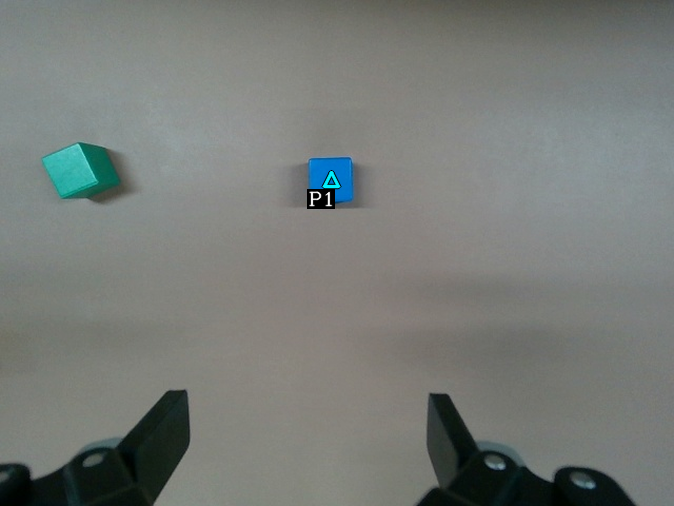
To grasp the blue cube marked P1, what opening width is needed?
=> 5.1 centimeters
